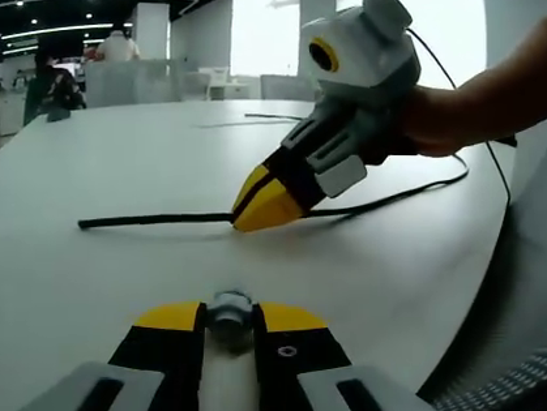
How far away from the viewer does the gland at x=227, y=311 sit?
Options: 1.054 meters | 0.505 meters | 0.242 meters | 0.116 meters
0.116 meters
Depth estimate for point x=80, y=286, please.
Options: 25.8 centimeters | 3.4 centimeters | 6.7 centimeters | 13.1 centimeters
13.1 centimeters
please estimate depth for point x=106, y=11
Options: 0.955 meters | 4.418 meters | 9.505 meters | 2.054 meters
4.418 meters
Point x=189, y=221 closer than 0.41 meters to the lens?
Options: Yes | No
Yes
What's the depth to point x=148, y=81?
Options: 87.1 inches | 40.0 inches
40.0 inches
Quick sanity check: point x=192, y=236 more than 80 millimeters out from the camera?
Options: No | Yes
Yes
